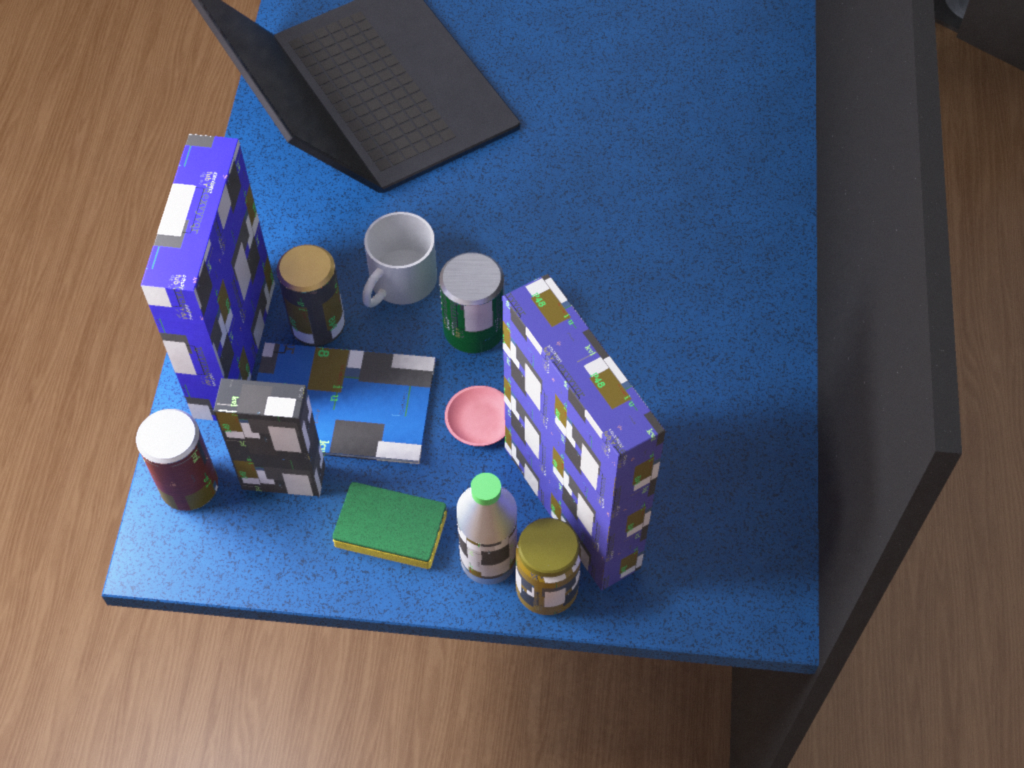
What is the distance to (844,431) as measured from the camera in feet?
4.888

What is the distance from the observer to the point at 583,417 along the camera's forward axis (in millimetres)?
1337

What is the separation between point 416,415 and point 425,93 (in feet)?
1.608

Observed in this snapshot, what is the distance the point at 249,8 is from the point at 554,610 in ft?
6.457

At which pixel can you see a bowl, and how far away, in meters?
(476,415), 1.673 meters

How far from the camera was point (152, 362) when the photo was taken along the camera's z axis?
2.632 metres

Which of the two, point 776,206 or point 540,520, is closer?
point 540,520

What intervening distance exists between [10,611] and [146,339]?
1.821 ft

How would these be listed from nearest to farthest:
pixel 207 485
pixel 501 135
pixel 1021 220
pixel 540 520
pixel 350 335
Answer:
pixel 540 520 → pixel 207 485 → pixel 350 335 → pixel 501 135 → pixel 1021 220

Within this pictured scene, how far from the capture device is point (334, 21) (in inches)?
78.14

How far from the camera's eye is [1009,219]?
279.2 cm

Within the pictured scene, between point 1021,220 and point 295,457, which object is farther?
point 1021,220

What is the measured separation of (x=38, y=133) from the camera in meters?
2.913

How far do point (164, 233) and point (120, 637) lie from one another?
3.569ft

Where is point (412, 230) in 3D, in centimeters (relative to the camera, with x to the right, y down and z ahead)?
(-12.1, -18.7, 175.9)

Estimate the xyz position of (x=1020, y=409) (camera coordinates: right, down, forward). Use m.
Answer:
(0.906, 0.045, 2.574)

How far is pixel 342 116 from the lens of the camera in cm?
189.5

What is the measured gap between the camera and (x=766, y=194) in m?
1.843

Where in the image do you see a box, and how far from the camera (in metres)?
[209, 272], 1.488 metres
